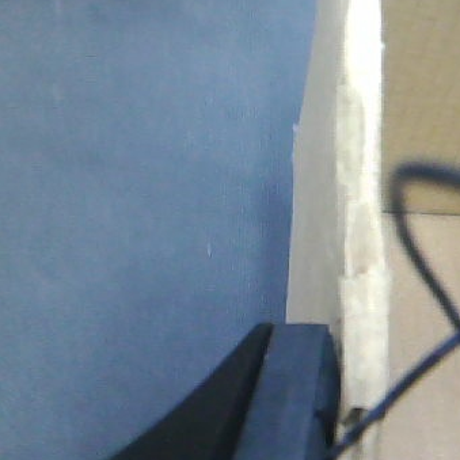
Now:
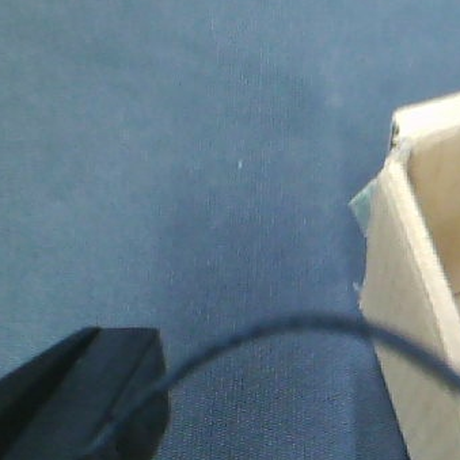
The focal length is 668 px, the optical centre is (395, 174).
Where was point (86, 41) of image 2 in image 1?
[80, 146]
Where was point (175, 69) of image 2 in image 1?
[156, 172]
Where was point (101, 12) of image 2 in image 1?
[94, 124]
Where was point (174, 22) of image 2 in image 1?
[156, 134]
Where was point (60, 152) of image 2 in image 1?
[53, 237]
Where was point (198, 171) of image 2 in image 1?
[172, 255]
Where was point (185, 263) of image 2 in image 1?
[157, 331]
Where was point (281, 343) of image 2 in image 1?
hidden
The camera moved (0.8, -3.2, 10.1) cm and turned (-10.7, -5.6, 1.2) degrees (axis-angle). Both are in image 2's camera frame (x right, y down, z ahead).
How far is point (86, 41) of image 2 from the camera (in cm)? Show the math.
Match in image 1: (80, 146)
Lens distortion: small
Corrected for the turn = (80, 146) rotated by (10.7, 5.6, -1.2) degrees = (148, 28)
Parallax in x = 148 - 86 = 62 px
Pixels from centre = 148 - 395 = -247 px
Depth = (focal length × move right - pixels from centre × move ahead) / parallax = (668 × 0.8 - (-247) × 10.1) / 62 = (534.4 - (-2494.7)) / 62 = 3029.1 / 62 = 48.9 cm
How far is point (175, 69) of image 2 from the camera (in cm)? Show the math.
Match in image 1: (156, 172)
Lens distortion: small
Corrected for the turn = (156, 172) rotated by (10.7, 5.6, -1.2) degrees = (223, 52)
Parallax in x = 223 - 175 = 48 px
Pixels from centre = 223 - 395 = -172 px
Depth = (focal length × move right - pixels from centre × move ahead) / parallax = (668 × 0.8 - (-172) × 10.1) / 48 = (534.4 - (-1737.2)) / 48 = 2271.6 / 48 = 47.3 cm
